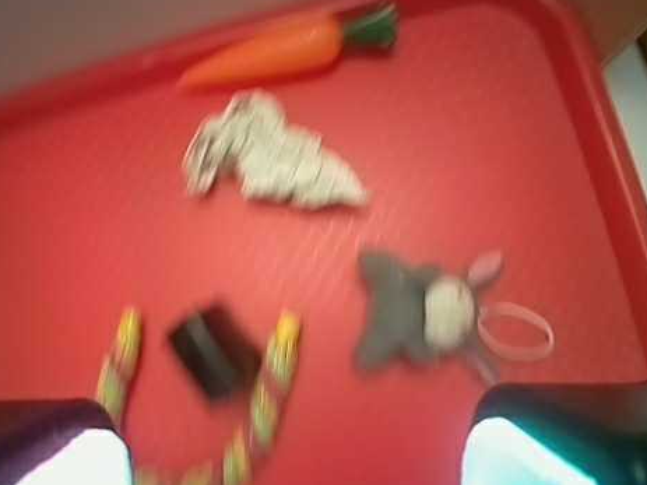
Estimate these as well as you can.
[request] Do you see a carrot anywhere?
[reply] Yes
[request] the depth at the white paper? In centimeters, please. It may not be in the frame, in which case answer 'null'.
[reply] 26.5 centimetres
